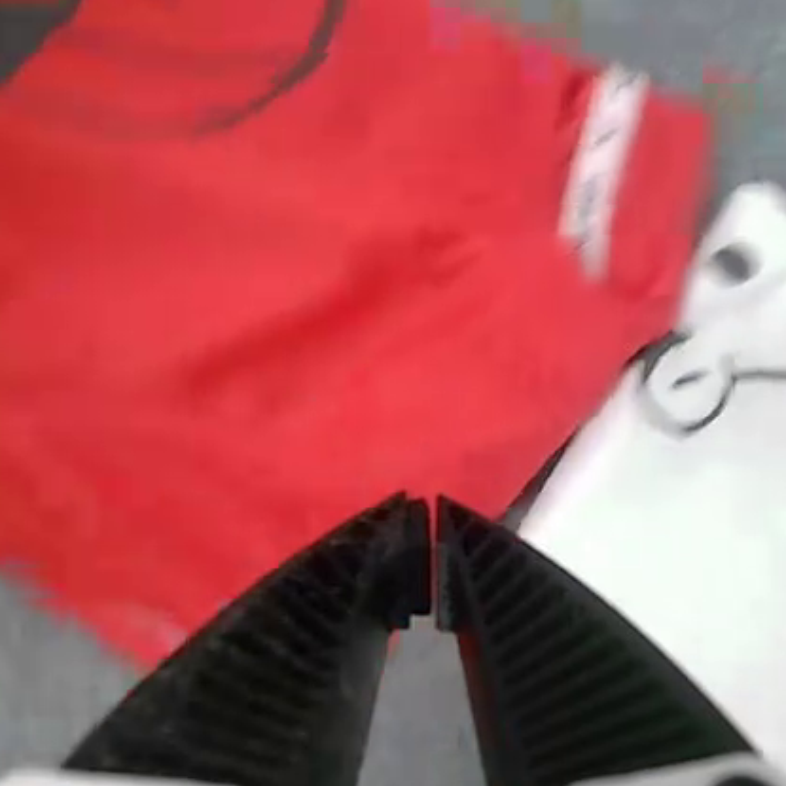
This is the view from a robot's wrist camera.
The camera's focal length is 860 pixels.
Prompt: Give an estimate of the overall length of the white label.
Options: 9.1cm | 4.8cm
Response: 4.8cm

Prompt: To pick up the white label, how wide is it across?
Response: 1.3cm

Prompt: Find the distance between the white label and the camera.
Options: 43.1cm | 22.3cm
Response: 22.3cm

